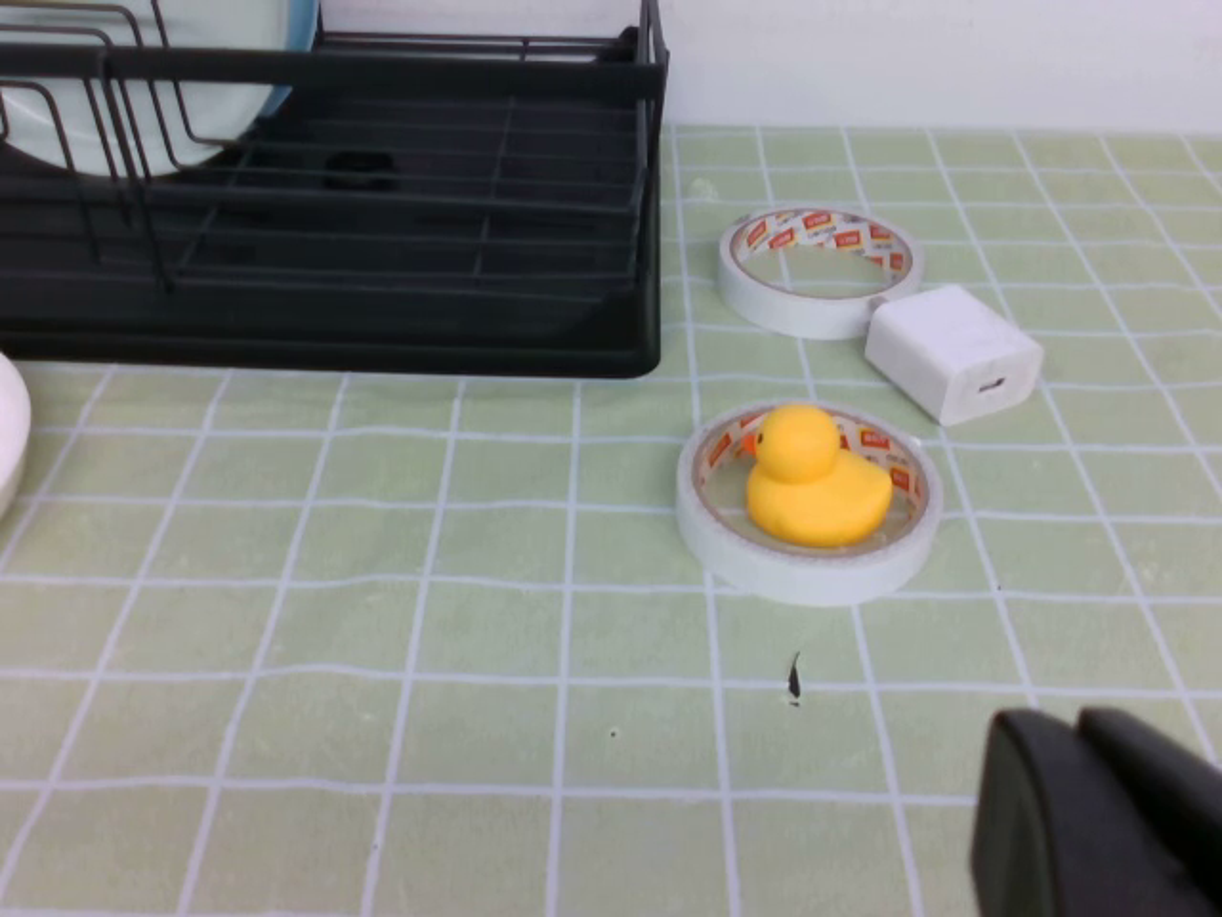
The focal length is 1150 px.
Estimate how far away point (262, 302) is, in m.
0.488
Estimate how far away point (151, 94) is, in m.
0.530
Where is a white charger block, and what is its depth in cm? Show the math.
Pixel: (953, 352)
Edges: (894, 301), (1014, 406)
Size in pixels = √((1014 - 894)² + (406 - 301)²) = 159 px
Physical size ≈ 6.5 cm
Depth = focal length × physical size / size in pixels = 1150 × 6.5 / 159 = 47.0 cm
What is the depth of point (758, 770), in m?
0.345
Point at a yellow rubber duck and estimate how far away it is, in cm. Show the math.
Pixel: (816, 476)
Edges: (757, 435), (864, 539)
Size in pixels = √((864 - 757)² + (539 - 435)²) = 149 px
Physical size ≈ 5.2 cm
Depth = focal length × physical size / size in pixels = 1150 × 5.2 / 149 = 40.1 cm
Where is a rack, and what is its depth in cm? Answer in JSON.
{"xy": [344, 209], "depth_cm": 52.8}
